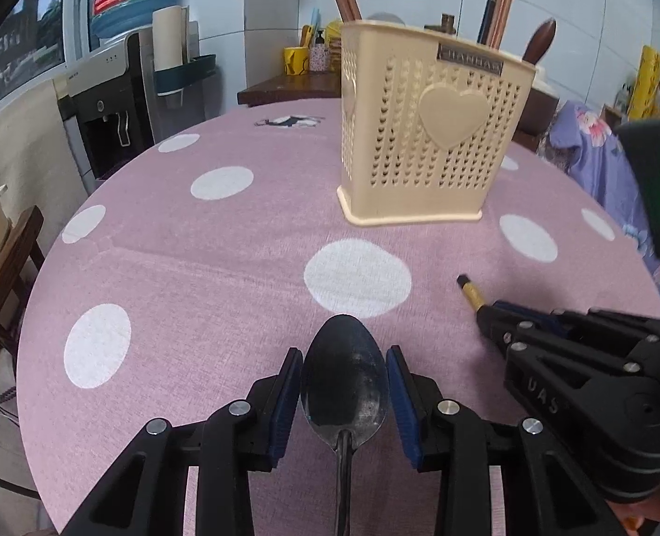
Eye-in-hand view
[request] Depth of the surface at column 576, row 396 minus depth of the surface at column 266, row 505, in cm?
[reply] -3.9 cm
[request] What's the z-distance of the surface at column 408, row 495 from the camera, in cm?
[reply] 9.7 cm
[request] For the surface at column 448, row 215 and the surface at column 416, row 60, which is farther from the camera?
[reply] the surface at column 448, row 215
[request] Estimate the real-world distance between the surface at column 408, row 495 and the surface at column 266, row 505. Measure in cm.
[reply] 6.6 cm
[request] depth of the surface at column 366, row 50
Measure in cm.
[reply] 12.8 cm
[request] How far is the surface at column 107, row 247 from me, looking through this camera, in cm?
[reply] 21.2 cm
